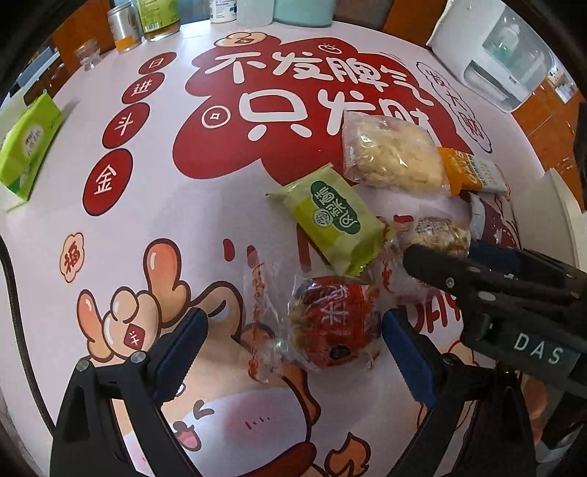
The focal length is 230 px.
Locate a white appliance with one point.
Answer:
[506,55]

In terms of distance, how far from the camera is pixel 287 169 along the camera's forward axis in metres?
0.150

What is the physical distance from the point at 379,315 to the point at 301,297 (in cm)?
4.2

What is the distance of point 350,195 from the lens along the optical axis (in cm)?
13.1

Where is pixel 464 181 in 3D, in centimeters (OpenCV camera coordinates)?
(15.3, -6.0, 15.0)

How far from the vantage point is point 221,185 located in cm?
14.1

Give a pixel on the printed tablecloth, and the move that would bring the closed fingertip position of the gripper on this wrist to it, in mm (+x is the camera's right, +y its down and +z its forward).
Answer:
[154,228], offset (-90, -48, -3)

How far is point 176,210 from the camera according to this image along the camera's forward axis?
133 millimetres

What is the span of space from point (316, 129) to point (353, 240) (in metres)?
0.101

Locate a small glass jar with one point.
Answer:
(87, 55)

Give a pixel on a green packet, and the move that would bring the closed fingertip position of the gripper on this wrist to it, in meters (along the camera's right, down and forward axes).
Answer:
[338, 224], offset (0.026, -0.049, -0.005)

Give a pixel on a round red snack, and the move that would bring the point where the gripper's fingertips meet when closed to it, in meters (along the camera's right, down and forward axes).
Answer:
[330,326], offset (0.017, 0.000, -0.035)

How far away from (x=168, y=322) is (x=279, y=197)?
0.103 m

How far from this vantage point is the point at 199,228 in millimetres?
131

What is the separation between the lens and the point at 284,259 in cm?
13.3

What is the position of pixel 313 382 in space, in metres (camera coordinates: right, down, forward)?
(0.012, 0.078, 0.115)

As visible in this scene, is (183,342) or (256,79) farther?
(256,79)

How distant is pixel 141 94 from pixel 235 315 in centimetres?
24.8

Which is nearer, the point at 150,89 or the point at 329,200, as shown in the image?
the point at 329,200

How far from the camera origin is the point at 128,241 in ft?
0.403

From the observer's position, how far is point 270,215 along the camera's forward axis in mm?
139

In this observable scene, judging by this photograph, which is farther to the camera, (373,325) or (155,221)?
(155,221)

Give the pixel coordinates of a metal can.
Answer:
(124, 26)
